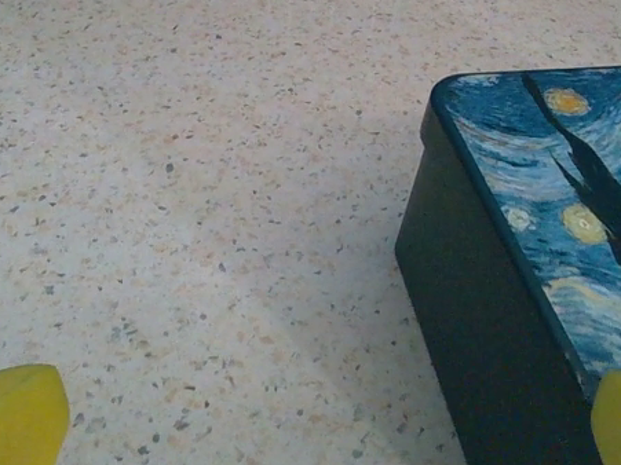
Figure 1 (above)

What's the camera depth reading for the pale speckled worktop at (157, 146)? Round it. It's about 24 cm away.
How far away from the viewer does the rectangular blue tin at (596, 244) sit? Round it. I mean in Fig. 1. Its depth is about 12 cm.
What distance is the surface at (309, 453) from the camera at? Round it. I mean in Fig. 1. Approximately 16 cm.
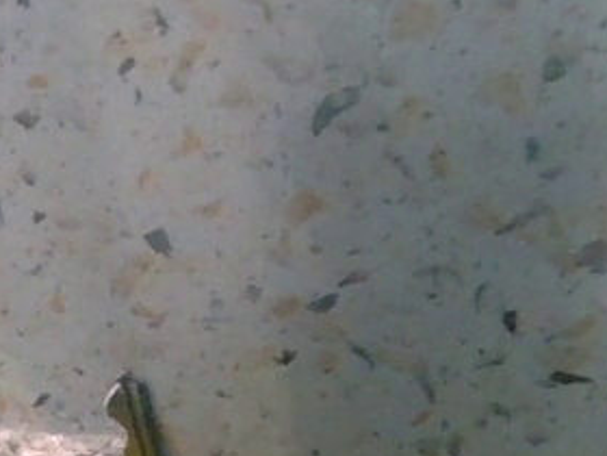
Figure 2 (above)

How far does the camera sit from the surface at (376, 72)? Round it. Looks like 8 cm.
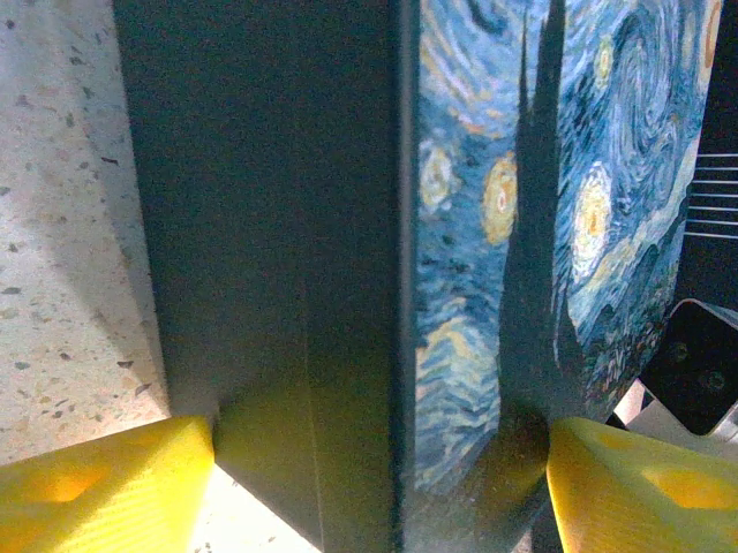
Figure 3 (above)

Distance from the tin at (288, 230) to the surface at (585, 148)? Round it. Around 5 cm, point to point.
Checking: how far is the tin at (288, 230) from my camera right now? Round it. The camera is 6 cm from the tin at (288, 230).
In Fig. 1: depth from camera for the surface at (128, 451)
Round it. It's about 16 cm away.
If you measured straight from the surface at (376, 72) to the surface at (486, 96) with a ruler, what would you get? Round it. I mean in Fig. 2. I'd say 1 cm.
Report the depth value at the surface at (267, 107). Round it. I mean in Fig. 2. 8 cm, roughly.
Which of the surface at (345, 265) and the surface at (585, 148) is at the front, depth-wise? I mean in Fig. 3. The surface at (345, 265) is closest.
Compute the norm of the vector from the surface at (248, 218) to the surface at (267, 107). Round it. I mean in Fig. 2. approx 1 cm
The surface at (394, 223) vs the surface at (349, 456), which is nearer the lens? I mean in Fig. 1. It's the surface at (349, 456).
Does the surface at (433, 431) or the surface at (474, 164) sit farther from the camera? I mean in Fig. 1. The surface at (433, 431) is more distant.
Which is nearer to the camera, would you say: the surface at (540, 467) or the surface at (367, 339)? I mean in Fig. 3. The surface at (367, 339) is in front.
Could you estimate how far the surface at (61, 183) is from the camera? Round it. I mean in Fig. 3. Approximately 9 cm.
